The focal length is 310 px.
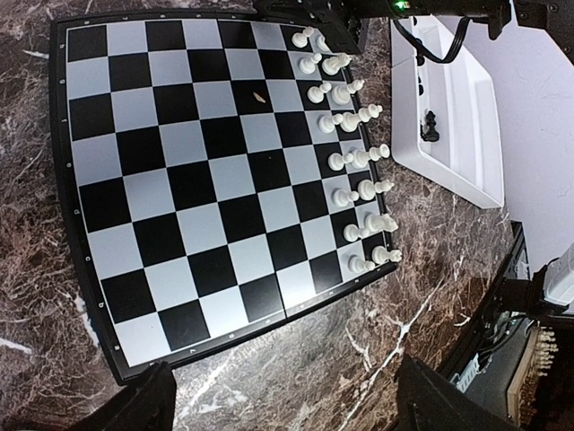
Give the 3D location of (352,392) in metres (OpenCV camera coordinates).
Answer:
(0.079, 0.191, 0.292)

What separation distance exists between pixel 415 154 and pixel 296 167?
15.0 cm

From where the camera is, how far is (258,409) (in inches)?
9.44

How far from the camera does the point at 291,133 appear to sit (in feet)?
0.84

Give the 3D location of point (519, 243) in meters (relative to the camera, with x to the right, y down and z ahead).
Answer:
(0.555, 0.062, 0.560)

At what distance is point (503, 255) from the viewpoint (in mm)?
504

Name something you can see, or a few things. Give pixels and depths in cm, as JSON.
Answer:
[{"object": "board", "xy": [197, 180], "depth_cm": 21.4}, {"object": "white figures", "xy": [354, 162], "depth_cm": 28.5}, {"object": "tray", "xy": [462, 108], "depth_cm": 41.4}]

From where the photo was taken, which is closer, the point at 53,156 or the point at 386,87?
the point at 53,156

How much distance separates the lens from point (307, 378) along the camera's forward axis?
26.6cm

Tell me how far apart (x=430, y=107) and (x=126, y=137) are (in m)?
0.38

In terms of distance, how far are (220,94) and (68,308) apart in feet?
0.65

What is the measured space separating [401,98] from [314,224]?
0.669ft

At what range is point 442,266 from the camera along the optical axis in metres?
0.38

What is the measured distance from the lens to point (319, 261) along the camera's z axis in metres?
0.26

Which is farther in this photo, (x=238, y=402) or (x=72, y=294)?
(x=238, y=402)

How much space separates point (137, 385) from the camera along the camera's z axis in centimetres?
7.3

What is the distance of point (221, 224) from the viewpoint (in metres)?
0.22

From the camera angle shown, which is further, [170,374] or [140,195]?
[140,195]
